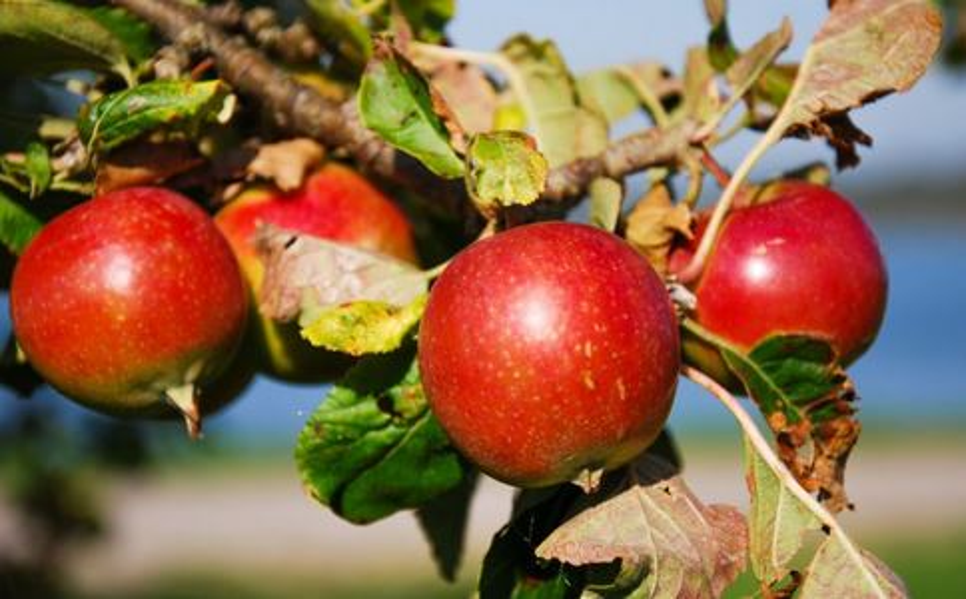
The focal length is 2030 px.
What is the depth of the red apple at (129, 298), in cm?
56.3
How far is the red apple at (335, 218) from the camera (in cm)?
62.4
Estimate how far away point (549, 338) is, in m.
0.528
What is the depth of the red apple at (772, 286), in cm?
59.3
